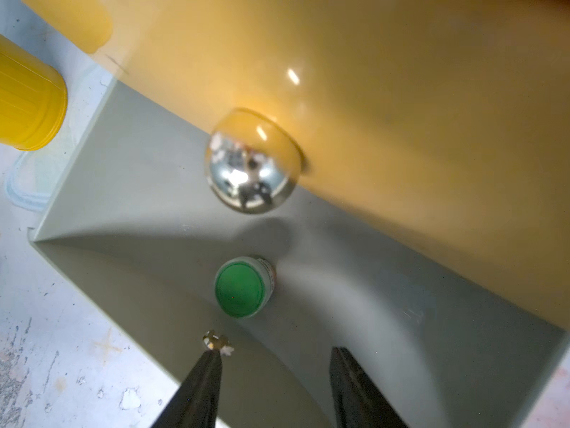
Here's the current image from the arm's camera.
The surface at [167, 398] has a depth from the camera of 20 cm.
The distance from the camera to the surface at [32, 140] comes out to 23 cm.
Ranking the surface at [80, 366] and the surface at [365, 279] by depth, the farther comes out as the surface at [80, 366].
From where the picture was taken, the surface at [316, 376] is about 18 cm away.
